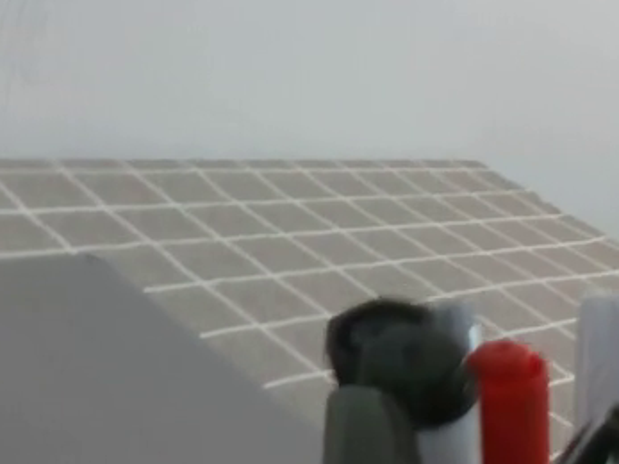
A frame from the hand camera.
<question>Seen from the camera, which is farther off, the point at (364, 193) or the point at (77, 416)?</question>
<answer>the point at (364, 193)</answer>
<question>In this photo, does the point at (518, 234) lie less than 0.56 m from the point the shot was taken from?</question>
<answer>nope</answer>
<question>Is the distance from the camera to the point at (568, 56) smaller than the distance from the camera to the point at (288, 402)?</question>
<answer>nope</answer>
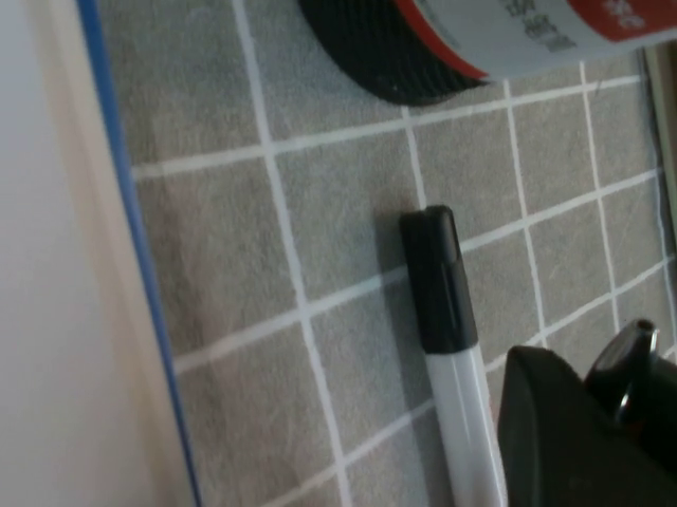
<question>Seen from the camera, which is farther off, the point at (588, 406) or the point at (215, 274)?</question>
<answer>the point at (215, 274)</answer>
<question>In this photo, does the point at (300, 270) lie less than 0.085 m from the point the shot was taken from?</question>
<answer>nope</answer>
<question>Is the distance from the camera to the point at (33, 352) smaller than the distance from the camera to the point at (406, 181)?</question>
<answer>yep</answer>
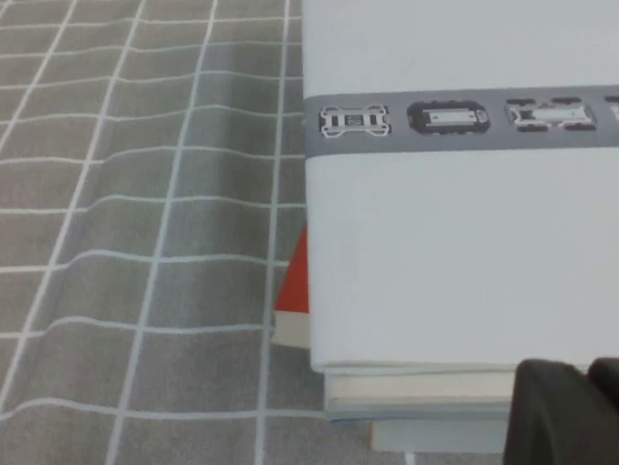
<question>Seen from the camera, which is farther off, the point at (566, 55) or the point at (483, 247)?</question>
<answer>the point at (566, 55)</answer>
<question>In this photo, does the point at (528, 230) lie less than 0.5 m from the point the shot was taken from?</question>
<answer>yep</answer>
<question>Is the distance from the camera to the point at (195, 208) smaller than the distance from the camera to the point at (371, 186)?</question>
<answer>nope</answer>
